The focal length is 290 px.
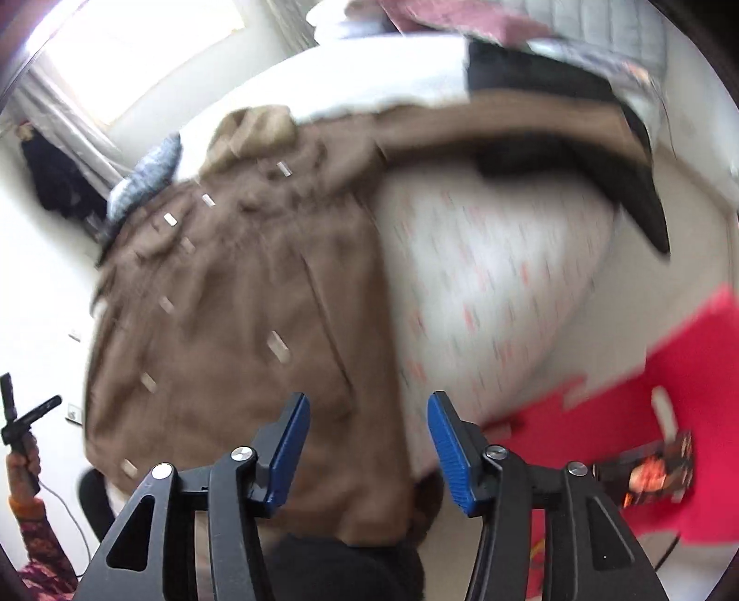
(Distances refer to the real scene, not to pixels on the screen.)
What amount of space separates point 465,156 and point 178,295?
40.4 cm

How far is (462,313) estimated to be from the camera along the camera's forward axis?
0.233m

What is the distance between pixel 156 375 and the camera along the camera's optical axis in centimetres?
26.9

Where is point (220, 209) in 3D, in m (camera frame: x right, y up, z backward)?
(-0.235, 0.149, -0.393)

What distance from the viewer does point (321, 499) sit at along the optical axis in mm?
167

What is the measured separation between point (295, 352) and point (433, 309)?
0.123 metres

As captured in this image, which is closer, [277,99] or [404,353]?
[404,353]

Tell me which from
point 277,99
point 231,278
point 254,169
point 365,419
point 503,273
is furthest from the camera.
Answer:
point 277,99

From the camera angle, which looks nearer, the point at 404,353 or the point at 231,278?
the point at 404,353

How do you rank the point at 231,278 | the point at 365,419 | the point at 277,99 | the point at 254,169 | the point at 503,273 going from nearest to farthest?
the point at 365,419 < the point at 503,273 < the point at 231,278 < the point at 254,169 < the point at 277,99

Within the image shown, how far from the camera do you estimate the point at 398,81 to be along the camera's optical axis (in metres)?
0.557

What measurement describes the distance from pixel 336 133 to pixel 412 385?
37.5 cm

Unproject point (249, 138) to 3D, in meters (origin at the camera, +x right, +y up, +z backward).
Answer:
(-0.231, 0.319, -0.454)

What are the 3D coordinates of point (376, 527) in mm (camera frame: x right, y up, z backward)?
(5, -162, -156)

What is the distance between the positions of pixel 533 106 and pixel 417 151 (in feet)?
0.614

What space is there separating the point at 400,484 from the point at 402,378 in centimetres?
8.3

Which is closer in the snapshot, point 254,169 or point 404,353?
point 404,353

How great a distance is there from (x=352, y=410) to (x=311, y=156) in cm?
36.3

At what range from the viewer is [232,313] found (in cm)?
27.8

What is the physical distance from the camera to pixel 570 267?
9.08 inches

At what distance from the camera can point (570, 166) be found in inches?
10.06

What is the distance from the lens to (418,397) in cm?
21.1

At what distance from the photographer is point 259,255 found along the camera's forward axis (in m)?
0.305
